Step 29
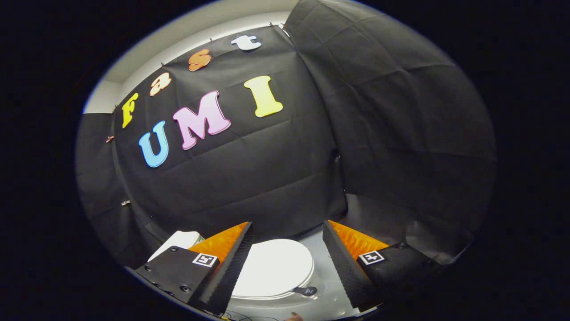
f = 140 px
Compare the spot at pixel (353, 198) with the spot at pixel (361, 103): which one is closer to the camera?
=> The spot at pixel (361, 103) is the nearer one.
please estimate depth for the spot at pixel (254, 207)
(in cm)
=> Its depth is about 92.1 cm.
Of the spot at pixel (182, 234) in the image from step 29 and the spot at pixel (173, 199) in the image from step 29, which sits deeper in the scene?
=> The spot at pixel (173, 199) in the image from step 29 is deeper.
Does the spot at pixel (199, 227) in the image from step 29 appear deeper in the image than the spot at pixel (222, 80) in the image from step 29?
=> yes
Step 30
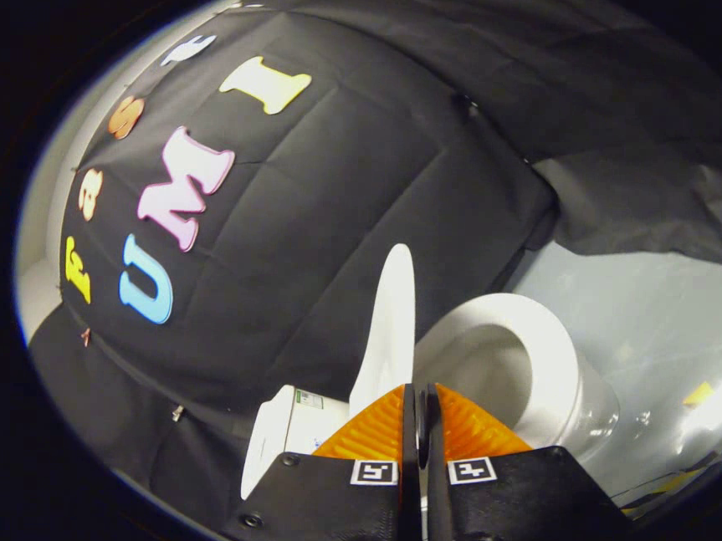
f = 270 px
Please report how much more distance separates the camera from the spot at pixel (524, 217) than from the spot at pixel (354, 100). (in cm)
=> It's 22.2 cm deeper.
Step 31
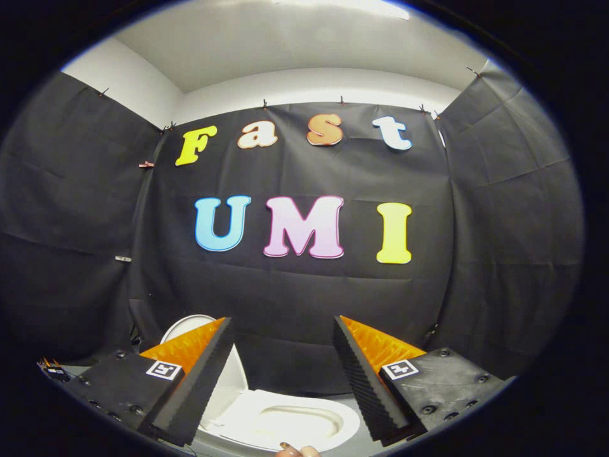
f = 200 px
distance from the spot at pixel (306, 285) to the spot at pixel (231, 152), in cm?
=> ~93.8 cm
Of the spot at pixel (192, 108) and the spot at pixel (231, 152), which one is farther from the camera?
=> I'd go with the spot at pixel (192, 108).
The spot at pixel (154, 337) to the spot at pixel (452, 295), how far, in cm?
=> About 192.2 cm, straight-line.
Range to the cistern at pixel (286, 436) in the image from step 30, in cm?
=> The depth is 42.9 cm.
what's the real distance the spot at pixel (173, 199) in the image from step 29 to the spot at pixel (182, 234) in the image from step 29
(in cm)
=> About 42.3 cm.
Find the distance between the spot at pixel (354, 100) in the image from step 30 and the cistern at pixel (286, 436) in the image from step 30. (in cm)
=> 97.3 cm
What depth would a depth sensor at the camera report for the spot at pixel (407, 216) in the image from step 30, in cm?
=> About 80.6 cm.
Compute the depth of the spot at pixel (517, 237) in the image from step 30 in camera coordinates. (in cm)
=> I'd estimate 89.3 cm.
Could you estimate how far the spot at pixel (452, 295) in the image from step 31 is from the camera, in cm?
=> Somewhere near 71.5 cm.
